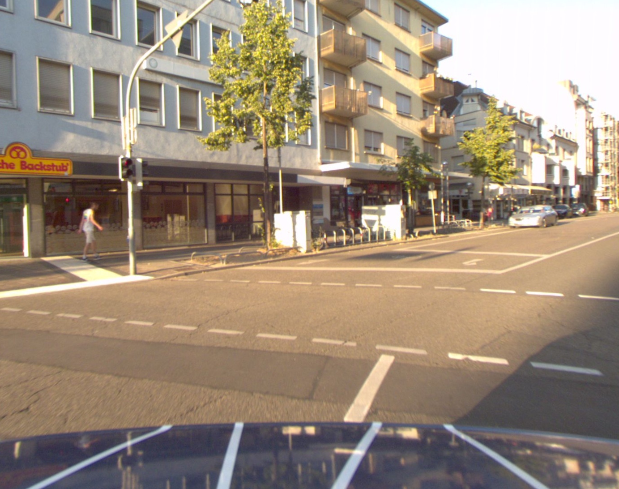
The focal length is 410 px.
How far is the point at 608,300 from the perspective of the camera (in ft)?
27.1

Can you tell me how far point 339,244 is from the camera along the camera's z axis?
63.0 feet

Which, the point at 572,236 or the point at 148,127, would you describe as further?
the point at 572,236

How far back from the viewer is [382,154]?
2799 cm

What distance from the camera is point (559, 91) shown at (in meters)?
69.5

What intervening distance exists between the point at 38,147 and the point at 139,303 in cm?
830

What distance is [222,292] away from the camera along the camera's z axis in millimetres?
8584

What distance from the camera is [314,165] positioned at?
22457mm

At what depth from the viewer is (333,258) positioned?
49.7 feet

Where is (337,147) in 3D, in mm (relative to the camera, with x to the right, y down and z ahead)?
(1361, -5718, 24130)

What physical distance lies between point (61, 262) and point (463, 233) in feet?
70.0

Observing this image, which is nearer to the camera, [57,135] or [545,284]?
[545,284]

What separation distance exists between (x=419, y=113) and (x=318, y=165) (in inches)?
492

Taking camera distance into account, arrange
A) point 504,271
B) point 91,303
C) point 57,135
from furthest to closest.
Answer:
1. point 57,135
2. point 504,271
3. point 91,303

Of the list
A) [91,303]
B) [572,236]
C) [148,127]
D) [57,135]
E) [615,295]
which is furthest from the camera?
[572,236]

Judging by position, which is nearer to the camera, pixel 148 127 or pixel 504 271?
pixel 504 271

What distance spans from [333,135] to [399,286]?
53.2 feet

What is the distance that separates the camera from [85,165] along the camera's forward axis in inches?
513

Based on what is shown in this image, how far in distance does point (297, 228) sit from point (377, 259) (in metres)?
3.04

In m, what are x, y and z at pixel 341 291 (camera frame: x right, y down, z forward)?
(0.56, 0.96, 8.92)

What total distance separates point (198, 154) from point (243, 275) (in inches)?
303

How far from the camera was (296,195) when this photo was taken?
76.6ft

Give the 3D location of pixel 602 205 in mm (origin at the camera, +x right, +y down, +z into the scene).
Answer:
(51587, -7474, 84263)
